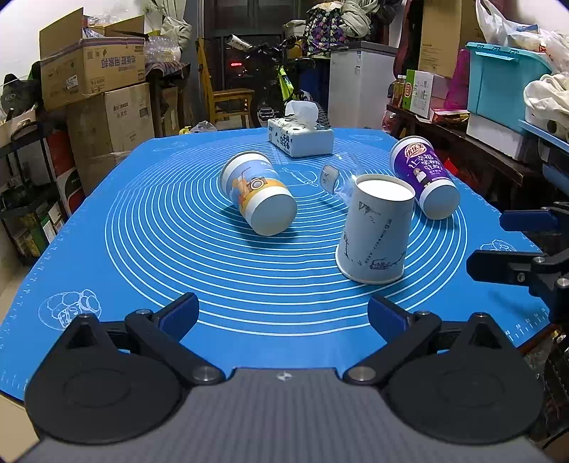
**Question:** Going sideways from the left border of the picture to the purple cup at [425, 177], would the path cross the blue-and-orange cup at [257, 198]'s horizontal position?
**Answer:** yes

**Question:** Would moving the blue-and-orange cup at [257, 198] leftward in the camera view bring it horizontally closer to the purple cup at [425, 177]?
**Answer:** no

